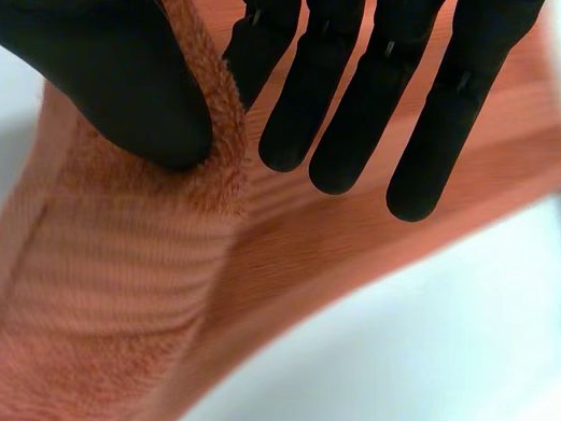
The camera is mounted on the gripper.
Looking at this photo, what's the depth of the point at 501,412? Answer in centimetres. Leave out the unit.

26.0

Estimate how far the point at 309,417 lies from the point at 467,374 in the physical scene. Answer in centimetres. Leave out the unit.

10.2

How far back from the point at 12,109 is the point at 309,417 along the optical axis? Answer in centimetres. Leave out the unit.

4.3

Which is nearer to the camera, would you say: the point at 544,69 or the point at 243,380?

point at 243,380

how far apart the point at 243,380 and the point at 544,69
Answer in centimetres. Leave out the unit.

27.7

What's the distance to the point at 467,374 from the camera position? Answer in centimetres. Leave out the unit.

25.2

